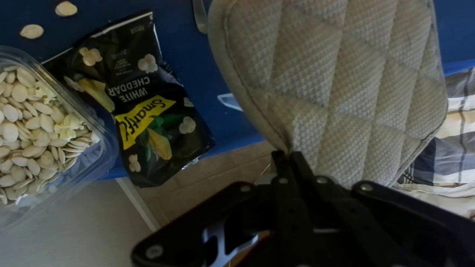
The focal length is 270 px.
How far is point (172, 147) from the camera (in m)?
0.272
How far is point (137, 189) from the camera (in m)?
1.436
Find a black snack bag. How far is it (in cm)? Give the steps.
Location: (114, 68)
Opposite edges: (95, 34), (179, 169)
Apparent span = √((179 − 95)² + (169 − 34)²) = 159 px
Physical span ≈ 16.5 cm
Depth = focal length × physical span / apparent span = 270 × 16.5 / 159 = 28.0 cm
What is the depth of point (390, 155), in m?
0.206
